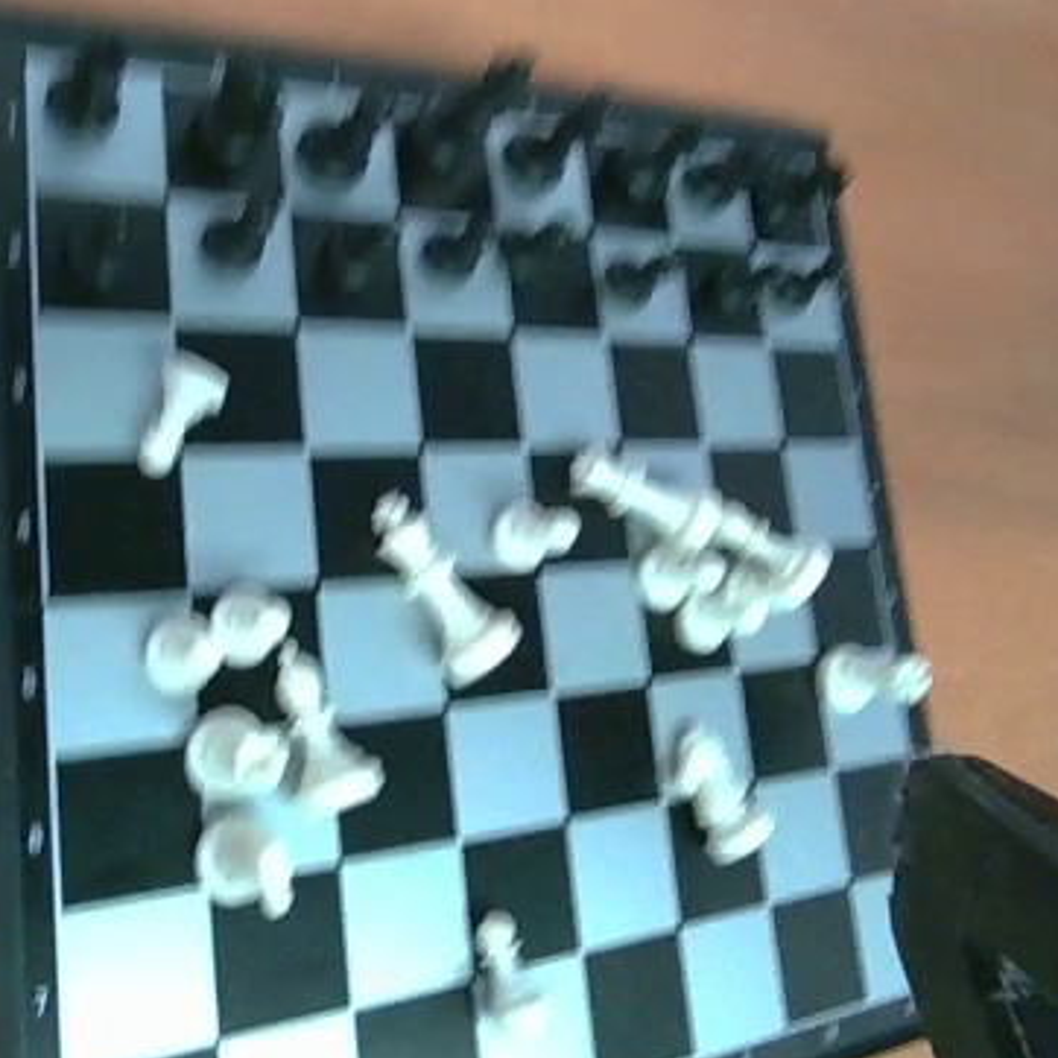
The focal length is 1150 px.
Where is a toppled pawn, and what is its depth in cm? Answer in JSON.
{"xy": [191, 381], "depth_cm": 26.7}
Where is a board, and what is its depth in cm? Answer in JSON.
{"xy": [705, 986], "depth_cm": 29.6}
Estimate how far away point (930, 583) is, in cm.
38.6
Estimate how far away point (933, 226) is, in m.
0.426
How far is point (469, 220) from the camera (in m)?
0.300
